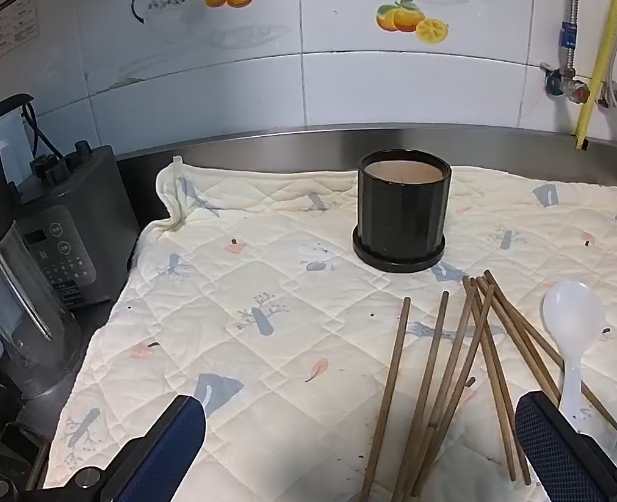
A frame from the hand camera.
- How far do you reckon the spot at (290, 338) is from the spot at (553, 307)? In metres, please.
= 0.288
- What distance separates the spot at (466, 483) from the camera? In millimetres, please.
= 218
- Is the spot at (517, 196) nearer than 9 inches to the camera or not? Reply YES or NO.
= NO
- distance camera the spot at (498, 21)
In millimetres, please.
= 415
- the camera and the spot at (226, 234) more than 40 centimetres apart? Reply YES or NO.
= YES
